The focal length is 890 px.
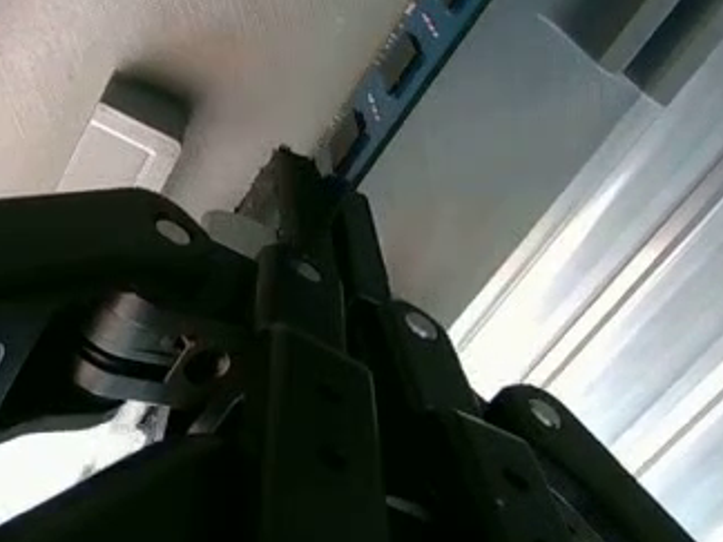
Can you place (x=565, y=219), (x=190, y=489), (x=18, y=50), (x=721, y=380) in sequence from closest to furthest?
(x=190, y=489), (x=18, y=50), (x=565, y=219), (x=721, y=380)

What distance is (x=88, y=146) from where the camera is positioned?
0.159 m

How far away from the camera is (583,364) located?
0.217 metres

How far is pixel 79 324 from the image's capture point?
0.108 m

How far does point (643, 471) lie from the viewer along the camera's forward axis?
0.776 feet

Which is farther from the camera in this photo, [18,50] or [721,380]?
[721,380]

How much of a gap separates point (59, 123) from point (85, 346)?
7.3 cm

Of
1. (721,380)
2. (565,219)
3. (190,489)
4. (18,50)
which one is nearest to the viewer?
(190,489)

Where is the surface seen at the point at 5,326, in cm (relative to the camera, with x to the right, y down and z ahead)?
(-3.9, 0.6, 9.4)

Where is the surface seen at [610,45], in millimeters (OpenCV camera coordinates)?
(39, -36, 146)

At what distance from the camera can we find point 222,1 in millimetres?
158

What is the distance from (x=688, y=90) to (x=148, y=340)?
124 mm

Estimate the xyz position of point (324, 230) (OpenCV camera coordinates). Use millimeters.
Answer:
(-6, -6, 142)

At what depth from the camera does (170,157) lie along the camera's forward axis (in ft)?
0.527

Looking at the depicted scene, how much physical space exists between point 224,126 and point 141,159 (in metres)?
0.019

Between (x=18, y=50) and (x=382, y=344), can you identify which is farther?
(x=18, y=50)

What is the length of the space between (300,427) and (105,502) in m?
0.021

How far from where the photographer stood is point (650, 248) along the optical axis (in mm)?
201

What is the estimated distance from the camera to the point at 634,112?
0.601 feet

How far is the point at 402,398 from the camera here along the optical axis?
11.5cm

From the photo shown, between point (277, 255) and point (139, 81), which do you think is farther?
point (139, 81)

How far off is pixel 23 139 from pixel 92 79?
0.064 feet
